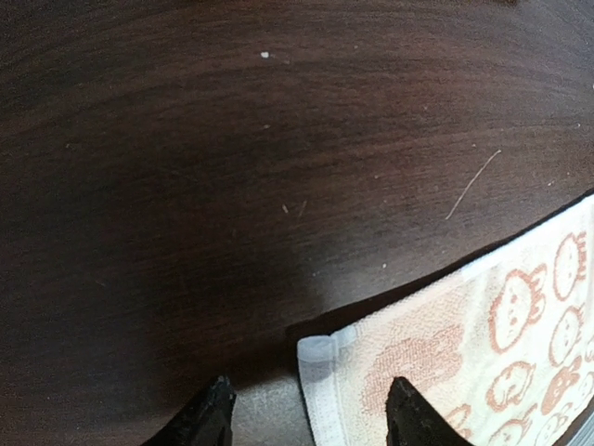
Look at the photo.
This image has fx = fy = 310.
I want to know how far point x=477, y=174 is from the camera.
A: 224 millimetres B: 132 millimetres
B: 132 millimetres
Which one's further back, point x=413, y=415 or point x=512, y=386?
A: point x=512, y=386 B: point x=413, y=415
A: point x=512, y=386
Which is the more faraway one, point x=549, y=280 or point x=357, y=309?
A: point x=357, y=309 B: point x=549, y=280
B: point x=549, y=280
